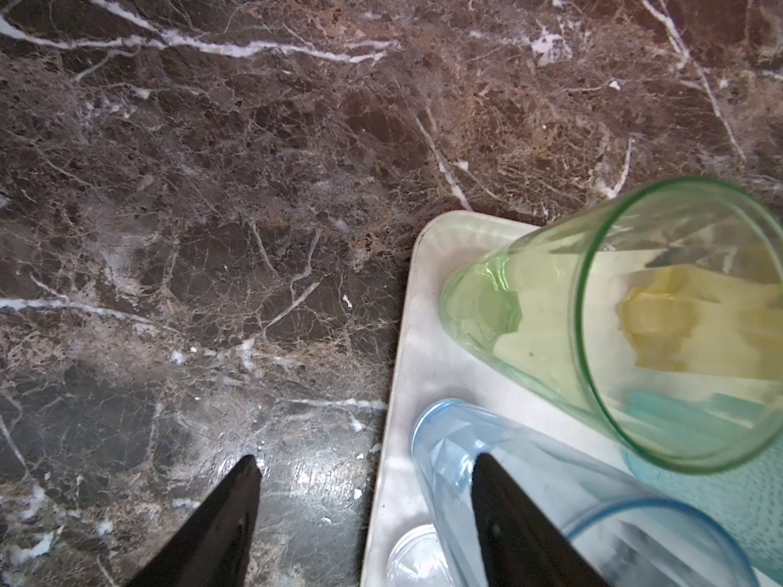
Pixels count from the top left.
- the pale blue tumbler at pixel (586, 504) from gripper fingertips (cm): 6.7
